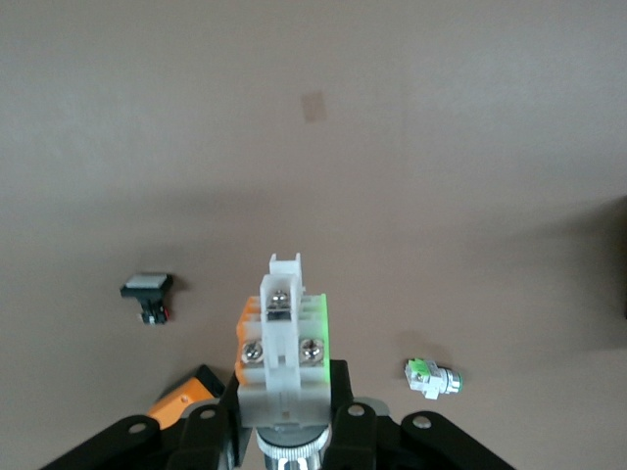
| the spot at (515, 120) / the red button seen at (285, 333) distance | 15.2 in. |
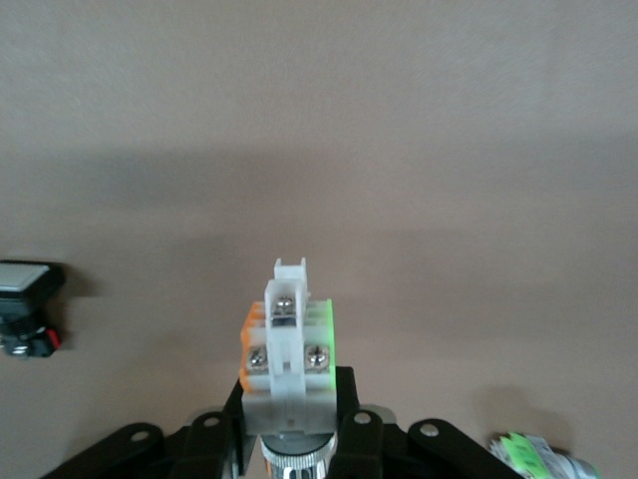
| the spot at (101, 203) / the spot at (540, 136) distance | 9.8 in. |
